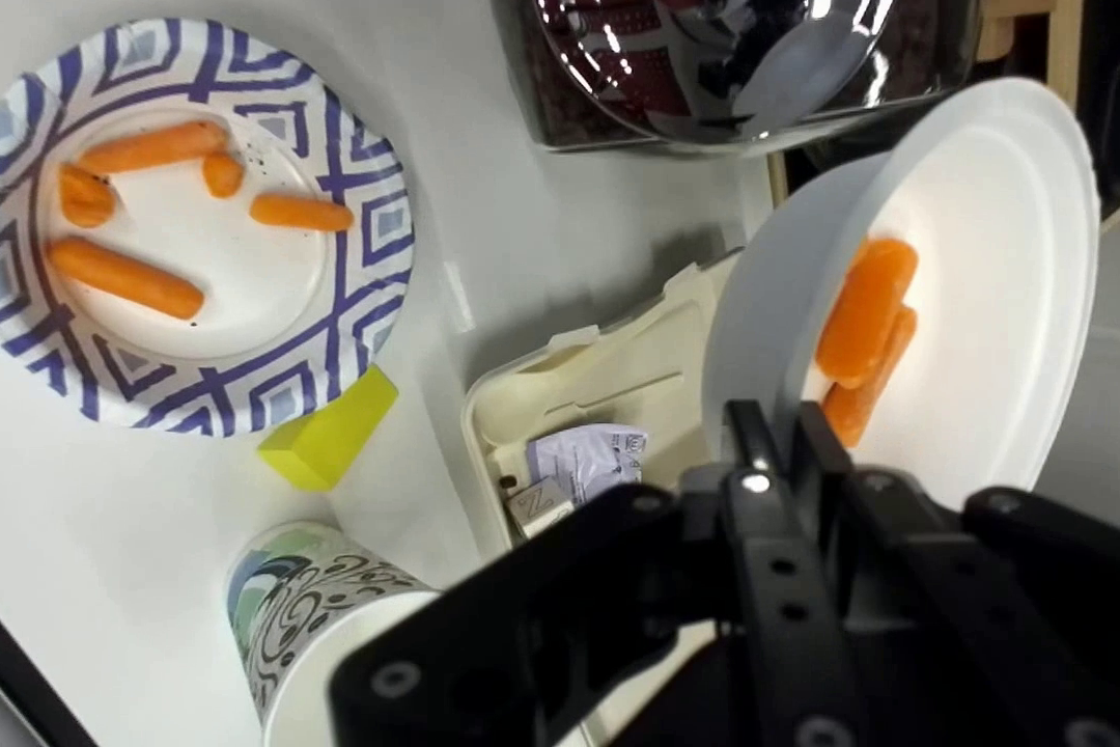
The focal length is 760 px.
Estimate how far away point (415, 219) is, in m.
0.372
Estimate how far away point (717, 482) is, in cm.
13.2
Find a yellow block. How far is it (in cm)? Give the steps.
Location: (310, 449)
Endpoints: (285, 476), (389, 381)
Size in pixels = sqrt((389 - 285)^2 + (476 - 381)^2) = 141 px
Actual size ≈ 6.4 cm
Depth = focal length * actual size / size in pixels = 760 * 6.4 / 141 = 34.5 cm
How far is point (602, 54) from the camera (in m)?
0.325
